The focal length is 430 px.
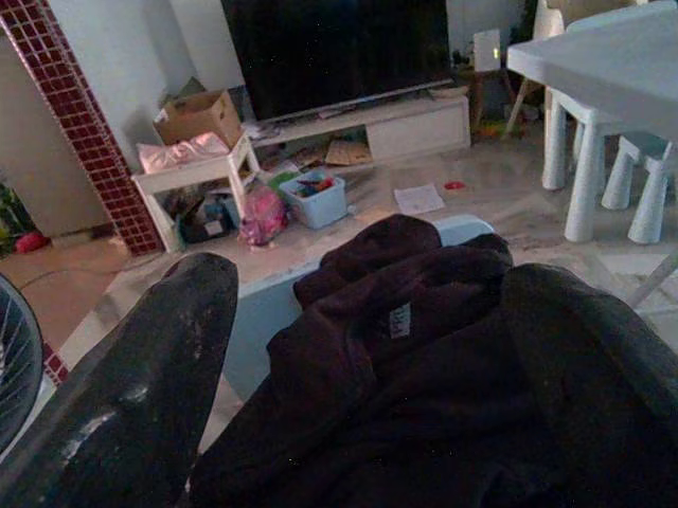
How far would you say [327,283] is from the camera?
422 millimetres

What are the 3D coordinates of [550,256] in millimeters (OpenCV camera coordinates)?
(707, 7, 1451)

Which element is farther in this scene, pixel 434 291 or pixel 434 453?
pixel 434 291

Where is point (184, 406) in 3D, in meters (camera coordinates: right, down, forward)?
(-0.025, 0.025, 0.070)

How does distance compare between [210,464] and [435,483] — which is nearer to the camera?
[435,483]

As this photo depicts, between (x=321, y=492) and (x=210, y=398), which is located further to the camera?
(x=321, y=492)

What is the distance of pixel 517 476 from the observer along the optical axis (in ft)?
0.709

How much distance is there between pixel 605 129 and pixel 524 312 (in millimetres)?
1436

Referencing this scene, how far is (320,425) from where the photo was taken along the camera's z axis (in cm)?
28.2

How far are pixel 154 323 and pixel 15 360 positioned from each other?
50.2cm

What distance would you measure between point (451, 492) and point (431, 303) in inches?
6.08

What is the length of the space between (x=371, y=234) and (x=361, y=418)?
251 mm

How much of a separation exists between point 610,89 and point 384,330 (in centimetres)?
49.0

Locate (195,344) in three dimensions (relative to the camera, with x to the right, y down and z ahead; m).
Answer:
(-0.025, 0.015, 0.072)

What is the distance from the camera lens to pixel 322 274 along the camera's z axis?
434 mm

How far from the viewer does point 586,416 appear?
72 millimetres

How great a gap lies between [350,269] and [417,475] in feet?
0.777

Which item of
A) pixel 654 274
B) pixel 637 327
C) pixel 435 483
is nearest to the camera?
pixel 637 327

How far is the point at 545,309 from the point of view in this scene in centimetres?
8.3

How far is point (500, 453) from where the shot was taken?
228 mm

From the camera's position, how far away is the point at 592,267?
1361 mm

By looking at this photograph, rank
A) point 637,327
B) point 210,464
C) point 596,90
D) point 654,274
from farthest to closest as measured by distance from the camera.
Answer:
point 654,274 → point 596,90 → point 210,464 → point 637,327

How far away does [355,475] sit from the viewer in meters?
0.251
